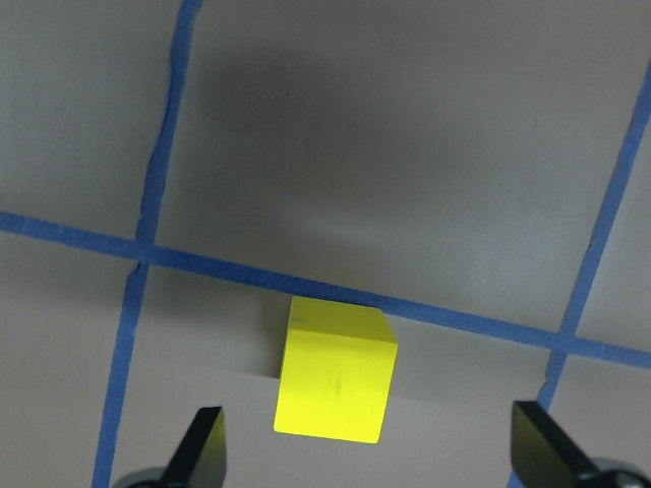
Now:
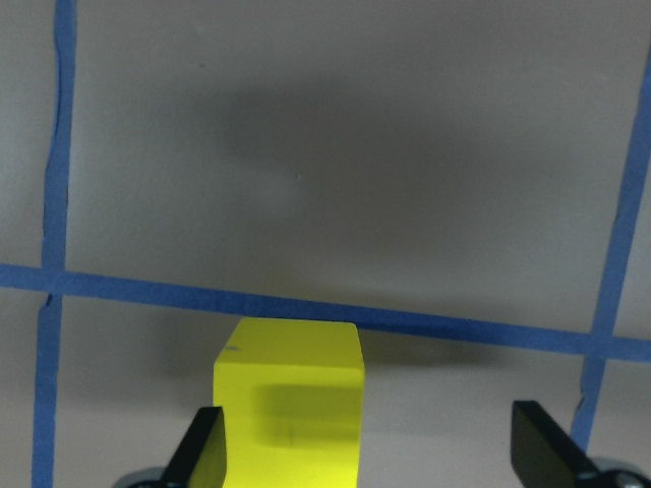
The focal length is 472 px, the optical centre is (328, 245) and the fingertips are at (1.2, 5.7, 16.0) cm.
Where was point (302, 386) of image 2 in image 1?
[351, 352]
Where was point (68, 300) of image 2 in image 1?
[154, 269]
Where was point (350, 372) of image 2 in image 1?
[388, 345]
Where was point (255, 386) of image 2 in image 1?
[317, 349]
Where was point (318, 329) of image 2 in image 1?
[355, 311]
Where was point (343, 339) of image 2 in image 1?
[376, 319]
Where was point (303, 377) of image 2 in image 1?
[353, 346]
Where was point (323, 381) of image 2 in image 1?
[368, 350]
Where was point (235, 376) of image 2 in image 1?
[302, 340]
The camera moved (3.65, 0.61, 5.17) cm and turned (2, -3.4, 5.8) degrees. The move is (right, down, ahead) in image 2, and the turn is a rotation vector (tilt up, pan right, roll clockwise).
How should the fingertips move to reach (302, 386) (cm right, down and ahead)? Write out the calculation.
Match in image 1: (351, 352)
Lens distortion: small
Corrected for the turn = (351, 352) rotated by (-2, 3.4, -5.8) degrees = (391, 366)
Parallax in x = 391 − 302 = 89 px
Pixels from centre = 391 − 328 = 63 px
Depth = (focal length × move right − pixels from centre × move ahead) ÷ parallax = (472 × 3.65 − 63 × 5.17) ÷ 89 = (1722.8 − 325.71) ÷ 89 = 1397.09 ÷ 89 = 15.7 cm
Right of the camera = (x − centre x) × depth ÷ focal length = (302 − 328) × 15.7 ÷ 472 = -0.9 cm
Down from the camera = (y − centre y) × depth ÷ focal length = (386 − 245) × 15.7 ÷ 472 = 4.7 cm
From the fingertips = (right, down, depth) − fingertips = (-0.9, 4.7, 15.7) − (1.2, 5.7, 16.0) = (-2.1, -1.0, -0.3) cm
Would the fingertips close on that exact spot? maybe
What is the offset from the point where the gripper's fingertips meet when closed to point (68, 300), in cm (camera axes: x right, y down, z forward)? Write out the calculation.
Match in image 1: (154, 269)
Lens distortion: small
Corrected for the turn = (154, 269) rotated by (-2, 3.4, -5.8) degrees = (189, 301)
Parallax in x = 189 − 68 = 121 px
Pixels from centre = 189 − 328 = -139 px
Depth = (focal length × move right − pixels from centre × move ahead) ÷ parallax = (472 × 3.65 − (-139) × 5.17) ÷ 121 = (1722.8 − (-718.63)) ÷ 121 = 2441.43 ÷ 121 = 20.2 cm
Right of the camera = (x − centre x) × depth ÷ focal length = (68 − 328) × 20.2 ÷ 472 = -11.1 cm
Down from the camera = (y − centre y) × depth ÷ focal length = (300 − 245) × 20.2 ÷ 472 = 2.4 cm
From the fingertips = (right, down, depth) − fingertips = (-11.1, 2.4, 20.2) − (1.2, 5.7, 16.0) = (-12.3, -3.3, 4.2) cm
Would the fingertips close on that exact spot? no
